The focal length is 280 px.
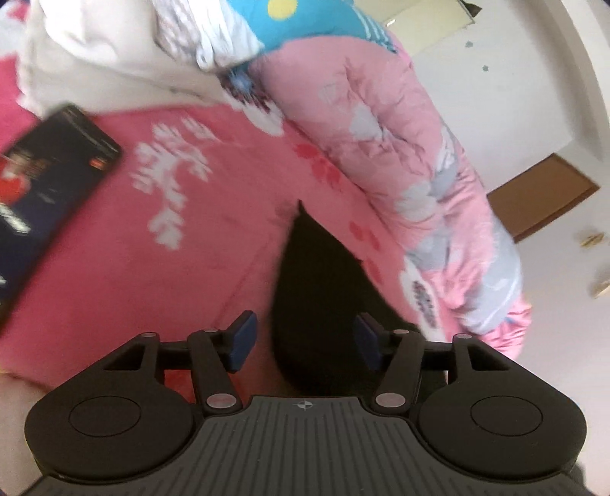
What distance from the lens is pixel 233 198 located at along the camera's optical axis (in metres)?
0.264

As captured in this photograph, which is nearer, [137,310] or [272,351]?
[137,310]

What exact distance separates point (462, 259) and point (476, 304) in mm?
160

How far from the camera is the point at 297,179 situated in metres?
0.414

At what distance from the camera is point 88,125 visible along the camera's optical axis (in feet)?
0.482

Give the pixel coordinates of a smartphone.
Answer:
[46, 198]

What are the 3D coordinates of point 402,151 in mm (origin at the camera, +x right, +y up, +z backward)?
(186, 195, -511)

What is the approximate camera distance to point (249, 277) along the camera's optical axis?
23.0cm

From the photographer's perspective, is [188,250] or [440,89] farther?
[440,89]

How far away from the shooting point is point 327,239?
355 mm

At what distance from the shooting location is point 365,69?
0.426 metres

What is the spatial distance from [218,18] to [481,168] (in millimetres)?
2818

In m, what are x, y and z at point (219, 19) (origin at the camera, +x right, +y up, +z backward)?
(-0.090, 0.241, -0.214)

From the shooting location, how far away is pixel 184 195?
214 millimetres

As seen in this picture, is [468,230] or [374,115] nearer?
[374,115]

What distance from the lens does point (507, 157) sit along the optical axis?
217.0 centimetres

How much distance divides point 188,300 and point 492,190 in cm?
305.9

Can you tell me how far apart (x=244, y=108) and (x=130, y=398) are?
0.422 m
